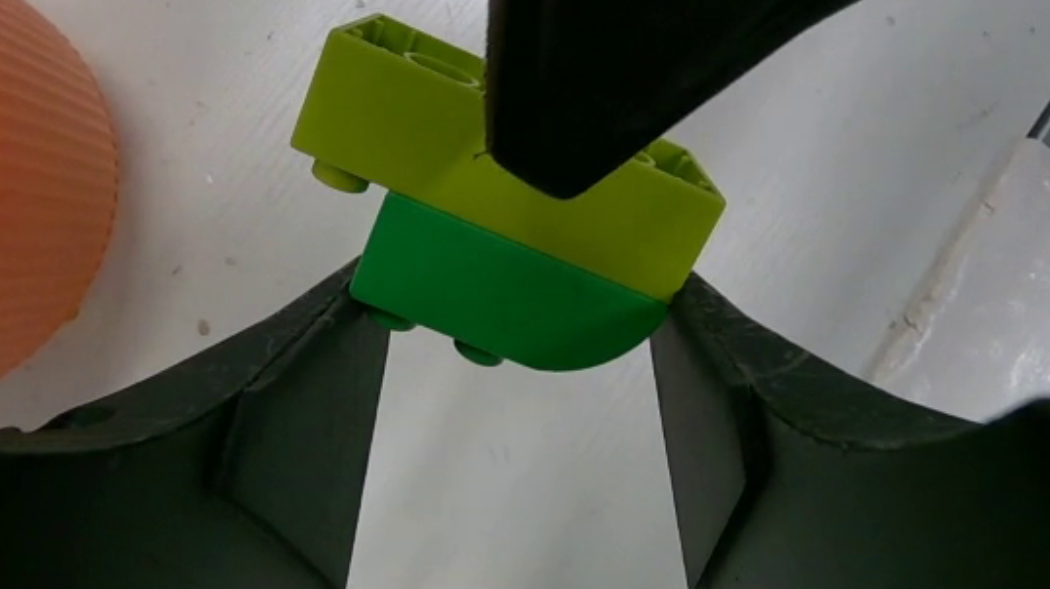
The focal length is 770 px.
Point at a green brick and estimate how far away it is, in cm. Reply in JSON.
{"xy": [502, 293], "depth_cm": 11.9}
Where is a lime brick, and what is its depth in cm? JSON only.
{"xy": [404, 112], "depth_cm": 11.0}
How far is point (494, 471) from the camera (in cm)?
27.4
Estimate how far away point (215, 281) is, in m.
0.27
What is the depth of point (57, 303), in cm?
22.5
